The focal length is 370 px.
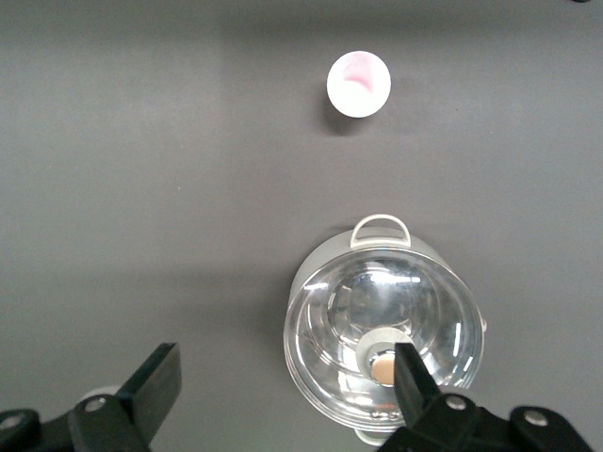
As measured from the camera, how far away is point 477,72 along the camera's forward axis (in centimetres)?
50.4

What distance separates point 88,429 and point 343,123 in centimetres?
48.8

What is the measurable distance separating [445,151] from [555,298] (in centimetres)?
28.4

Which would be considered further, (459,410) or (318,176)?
(318,176)

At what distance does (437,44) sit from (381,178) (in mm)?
198

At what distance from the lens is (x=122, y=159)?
1.803 ft

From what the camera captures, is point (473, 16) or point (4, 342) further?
point (4, 342)

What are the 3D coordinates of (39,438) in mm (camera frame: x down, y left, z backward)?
(58, 73, -100)

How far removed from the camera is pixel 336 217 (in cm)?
54.8

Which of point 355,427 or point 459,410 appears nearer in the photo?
point 459,410

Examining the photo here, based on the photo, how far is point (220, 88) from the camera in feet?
1.723

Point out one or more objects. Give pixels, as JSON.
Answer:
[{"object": "glass lid", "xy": [382, 330]}]

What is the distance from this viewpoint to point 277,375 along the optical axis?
0.597 metres

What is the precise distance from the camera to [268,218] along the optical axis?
0.553 meters

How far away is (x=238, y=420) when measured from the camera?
615mm

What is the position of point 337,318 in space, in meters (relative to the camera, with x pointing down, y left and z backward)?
(0.136, -0.050, -0.543)

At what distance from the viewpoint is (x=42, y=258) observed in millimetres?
583

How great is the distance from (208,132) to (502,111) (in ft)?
1.385
